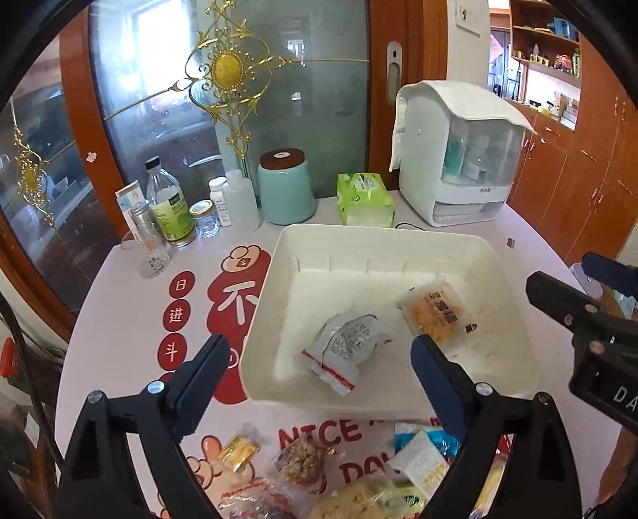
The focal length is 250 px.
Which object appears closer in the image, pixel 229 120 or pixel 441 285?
pixel 441 285

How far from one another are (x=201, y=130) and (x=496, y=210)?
27.66 inches

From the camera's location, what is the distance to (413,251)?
1.161 feet

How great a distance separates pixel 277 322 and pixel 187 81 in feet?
1.600

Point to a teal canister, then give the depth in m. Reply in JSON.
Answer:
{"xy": [285, 188], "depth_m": 0.437}

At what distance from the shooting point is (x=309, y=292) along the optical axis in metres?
0.373

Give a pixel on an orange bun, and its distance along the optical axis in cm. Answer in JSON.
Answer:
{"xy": [439, 311], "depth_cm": 28.7}

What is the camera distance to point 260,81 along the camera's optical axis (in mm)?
375

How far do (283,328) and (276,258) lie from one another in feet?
0.319

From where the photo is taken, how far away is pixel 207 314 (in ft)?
1.163

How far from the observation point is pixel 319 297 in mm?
367

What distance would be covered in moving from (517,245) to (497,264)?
267mm

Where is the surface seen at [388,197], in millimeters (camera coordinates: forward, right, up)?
(443, 136, 141)

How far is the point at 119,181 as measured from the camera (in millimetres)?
409

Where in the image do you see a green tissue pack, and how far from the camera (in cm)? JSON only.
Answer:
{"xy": [365, 200], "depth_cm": 43.5}

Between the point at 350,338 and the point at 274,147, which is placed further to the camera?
the point at 274,147

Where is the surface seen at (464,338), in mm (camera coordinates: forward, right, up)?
(261, 185, -85)

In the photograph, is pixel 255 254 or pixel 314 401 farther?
pixel 255 254

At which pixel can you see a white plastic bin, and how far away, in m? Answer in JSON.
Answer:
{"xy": [343, 240], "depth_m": 0.357}

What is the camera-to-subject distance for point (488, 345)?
0.908 feet

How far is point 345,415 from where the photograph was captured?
21.6 centimetres
